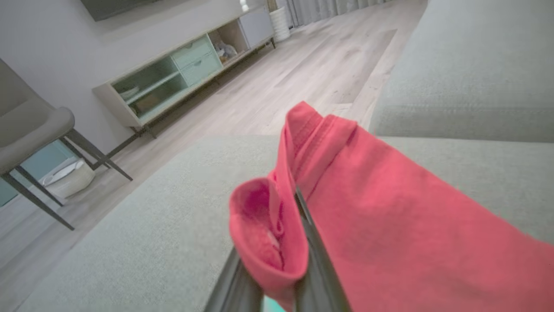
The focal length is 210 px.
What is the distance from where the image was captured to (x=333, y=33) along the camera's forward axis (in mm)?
2259

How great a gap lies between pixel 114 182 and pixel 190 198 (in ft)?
4.776

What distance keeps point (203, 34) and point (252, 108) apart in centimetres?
97.9

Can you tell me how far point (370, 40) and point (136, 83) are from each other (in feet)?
6.432

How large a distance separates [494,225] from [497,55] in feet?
1.294

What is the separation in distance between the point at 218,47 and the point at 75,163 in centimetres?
170.9

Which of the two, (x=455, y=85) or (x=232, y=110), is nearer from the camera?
(x=455, y=85)

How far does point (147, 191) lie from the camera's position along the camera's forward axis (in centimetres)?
39.8

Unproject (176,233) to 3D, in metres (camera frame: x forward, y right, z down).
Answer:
(0.265, -0.126, 0.075)

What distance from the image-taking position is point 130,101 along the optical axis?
1631 millimetres

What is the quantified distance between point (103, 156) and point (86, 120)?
25.87 inches

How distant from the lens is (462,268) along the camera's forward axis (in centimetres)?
11.6

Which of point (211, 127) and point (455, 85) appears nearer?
point (455, 85)

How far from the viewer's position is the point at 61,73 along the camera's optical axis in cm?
144.7

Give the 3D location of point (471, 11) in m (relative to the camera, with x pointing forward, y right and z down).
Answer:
(0.506, 0.494, -0.411)

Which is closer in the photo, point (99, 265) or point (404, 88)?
point (99, 265)

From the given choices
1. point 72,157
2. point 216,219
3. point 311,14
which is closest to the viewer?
point 216,219

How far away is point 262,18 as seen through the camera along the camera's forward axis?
238.2 cm

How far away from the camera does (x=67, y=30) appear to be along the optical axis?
142.3 centimetres

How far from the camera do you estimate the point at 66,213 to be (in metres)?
1.350

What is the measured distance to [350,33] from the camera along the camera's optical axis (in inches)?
79.61

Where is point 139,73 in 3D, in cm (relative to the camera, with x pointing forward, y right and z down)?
(177.1, -116.7, -85.0)

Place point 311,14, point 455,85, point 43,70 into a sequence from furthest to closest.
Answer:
1. point 311,14
2. point 43,70
3. point 455,85
